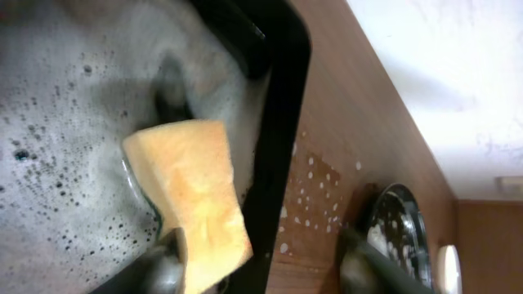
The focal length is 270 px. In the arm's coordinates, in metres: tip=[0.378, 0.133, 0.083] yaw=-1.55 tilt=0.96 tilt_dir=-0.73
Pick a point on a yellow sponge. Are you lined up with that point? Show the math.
Yellow sponge: pixel (191, 195)
Going straight down, the gripper lands at: (153, 222)
Offset right in the picture ~ 0.006 m
Offset up in the picture ~ 0.016 m
Picture right, in the arm's axes = (cos(yaw), sin(yaw)) = (cos(-1.55), sin(-1.55)) = (0.021, -1.000)
Picture up, in the arm's axes = (-sin(yaw), cos(yaw)) = (1.000, 0.021)
Move = offset right * picture right + offset up * picture up = 0.006 * (0.021, -1.000) + 0.016 * (1.000, 0.021) = (0.016, -0.006) m
Goal = tip + move = (0.378, 0.133) + (0.016, -0.006) = (0.394, 0.127) m
Distance to move = sqrt(0.016**2 + (-0.006)**2) = 0.017 m
Lined up (within 0.02 m)? 0.017 < 0.02, so yes
